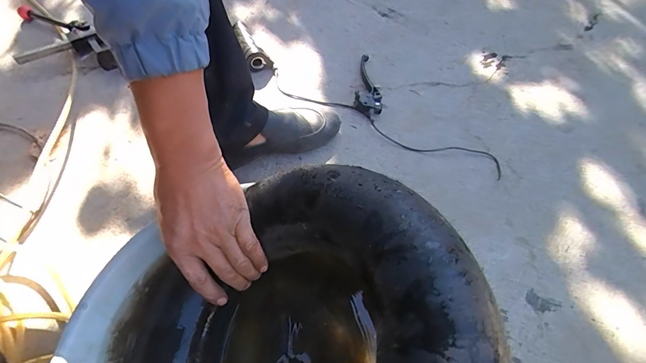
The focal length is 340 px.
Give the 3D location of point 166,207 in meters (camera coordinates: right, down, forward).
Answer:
(-0.151, 0.025, 0.329)

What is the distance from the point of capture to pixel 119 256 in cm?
37.4

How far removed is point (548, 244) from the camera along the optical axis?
54.6 cm

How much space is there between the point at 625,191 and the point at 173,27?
0.756m

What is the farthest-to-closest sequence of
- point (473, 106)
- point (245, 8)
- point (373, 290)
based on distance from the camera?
point (245, 8) > point (473, 106) > point (373, 290)

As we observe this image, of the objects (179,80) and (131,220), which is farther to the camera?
(131,220)

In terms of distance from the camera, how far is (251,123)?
0.532 meters

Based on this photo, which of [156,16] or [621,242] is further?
[621,242]

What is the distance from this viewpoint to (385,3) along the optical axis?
88.0 cm

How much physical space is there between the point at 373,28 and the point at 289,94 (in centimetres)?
29.7

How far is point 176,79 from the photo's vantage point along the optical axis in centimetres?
29.3

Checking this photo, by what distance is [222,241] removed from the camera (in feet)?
1.098

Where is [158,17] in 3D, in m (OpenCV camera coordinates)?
(-0.128, -0.128, 0.268)

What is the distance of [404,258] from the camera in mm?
244

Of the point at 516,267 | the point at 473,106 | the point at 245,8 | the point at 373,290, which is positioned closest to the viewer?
the point at 373,290

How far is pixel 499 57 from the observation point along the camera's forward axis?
2.593 ft

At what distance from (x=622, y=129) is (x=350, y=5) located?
65.3cm

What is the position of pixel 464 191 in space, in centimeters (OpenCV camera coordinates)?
(24.8, 1.8, 60.4)

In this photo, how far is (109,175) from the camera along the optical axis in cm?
59.4

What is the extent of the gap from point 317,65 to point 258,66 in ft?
0.417

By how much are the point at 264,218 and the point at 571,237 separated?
50.8cm

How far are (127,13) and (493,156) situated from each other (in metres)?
0.599

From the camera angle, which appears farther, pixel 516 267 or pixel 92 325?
pixel 516 267
